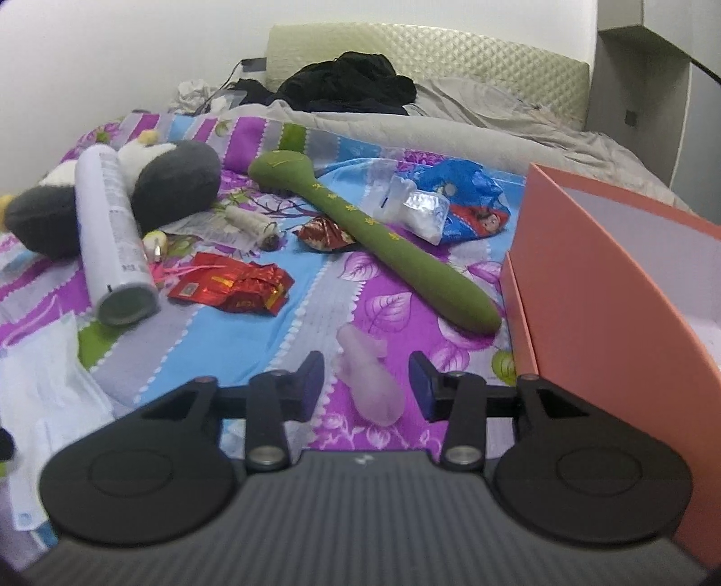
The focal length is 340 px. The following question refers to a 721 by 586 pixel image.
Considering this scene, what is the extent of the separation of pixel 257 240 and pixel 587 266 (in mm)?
320

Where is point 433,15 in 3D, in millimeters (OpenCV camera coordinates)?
(396, -1532, 1447)

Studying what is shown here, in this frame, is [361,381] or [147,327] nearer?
[361,381]

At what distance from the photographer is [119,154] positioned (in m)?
0.315

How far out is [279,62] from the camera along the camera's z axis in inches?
65.97

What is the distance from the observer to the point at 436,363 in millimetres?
233

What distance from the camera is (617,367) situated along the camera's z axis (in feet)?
0.301

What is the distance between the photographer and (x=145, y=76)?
127.7 cm

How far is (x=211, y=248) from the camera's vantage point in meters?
0.335

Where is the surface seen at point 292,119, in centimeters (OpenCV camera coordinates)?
(-14.1, -31.5, 59.1)

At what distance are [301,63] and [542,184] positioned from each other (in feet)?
6.421

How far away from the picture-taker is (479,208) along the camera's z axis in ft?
1.311

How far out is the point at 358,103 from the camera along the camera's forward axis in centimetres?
85.1

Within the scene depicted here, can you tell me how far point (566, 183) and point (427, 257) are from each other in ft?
0.494

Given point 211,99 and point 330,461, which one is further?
point 211,99

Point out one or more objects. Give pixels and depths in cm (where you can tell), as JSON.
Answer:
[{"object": "orange box", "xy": [599, 280], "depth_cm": 11.7}, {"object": "grey blanket", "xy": [495, 130]}, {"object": "blue plastic bag", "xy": [463, 199], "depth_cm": 39.6}, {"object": "small pale pink soft toy", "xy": [371, 378], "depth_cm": 19.1}, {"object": "long green soft stick", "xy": [382, 243], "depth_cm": 33.0}]

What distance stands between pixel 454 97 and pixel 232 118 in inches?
25.47

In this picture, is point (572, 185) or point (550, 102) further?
point (550, 102)
